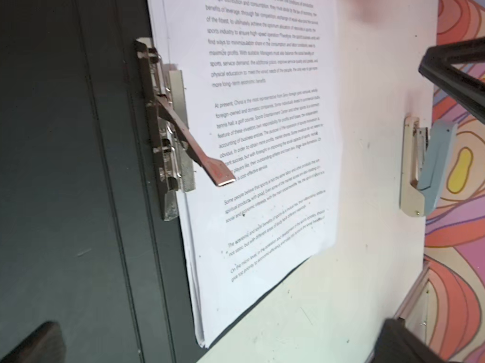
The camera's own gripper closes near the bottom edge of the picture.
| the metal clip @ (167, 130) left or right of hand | Left. |
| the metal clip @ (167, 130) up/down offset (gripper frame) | 22 mm up. |
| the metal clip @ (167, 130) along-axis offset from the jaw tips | 111 mm. |
